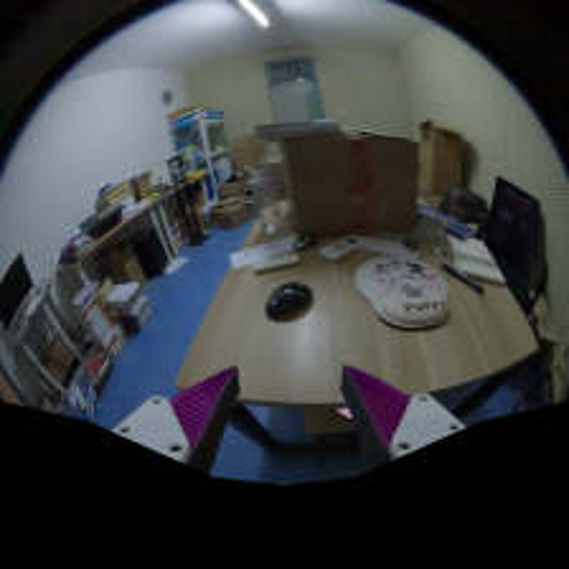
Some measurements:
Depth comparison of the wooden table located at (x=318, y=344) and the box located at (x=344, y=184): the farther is the box.
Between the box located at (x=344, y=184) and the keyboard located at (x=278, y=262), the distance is 0.294 meters.
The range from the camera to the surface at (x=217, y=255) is 2.294 meters.
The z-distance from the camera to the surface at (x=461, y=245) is 0.531 meters.
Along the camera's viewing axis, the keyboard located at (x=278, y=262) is 0.575 meters out.
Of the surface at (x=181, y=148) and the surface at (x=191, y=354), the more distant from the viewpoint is the surface at (x=181, y=148).
